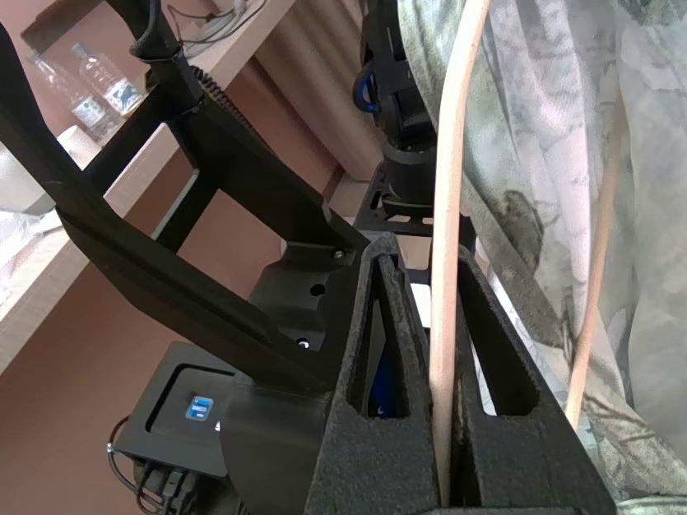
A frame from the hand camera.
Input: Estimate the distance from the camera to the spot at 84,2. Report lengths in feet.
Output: 5 ft
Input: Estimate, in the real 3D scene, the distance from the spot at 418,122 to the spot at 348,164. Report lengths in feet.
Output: 5 ft
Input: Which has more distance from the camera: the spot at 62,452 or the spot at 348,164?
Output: the spot at 348,164
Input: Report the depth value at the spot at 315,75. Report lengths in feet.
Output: 6 ft
